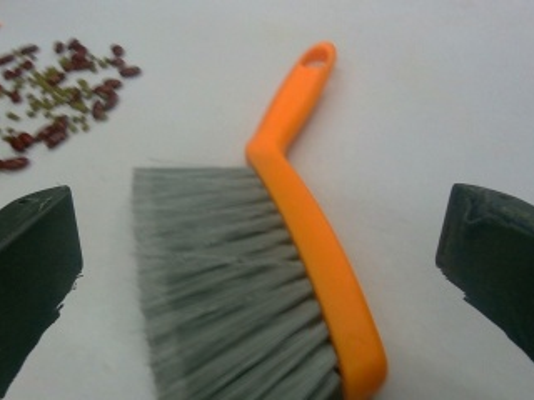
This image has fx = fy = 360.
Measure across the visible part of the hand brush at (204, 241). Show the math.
Real size ~ 8.3 cm
Edge pixels: (137, 253), (327, 222)
Apparent size = sqrt((327 - 137)**2 + (253 - 222)**2) = 193 px
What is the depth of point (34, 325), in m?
0.07
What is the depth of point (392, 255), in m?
0.14
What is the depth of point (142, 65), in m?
0.27
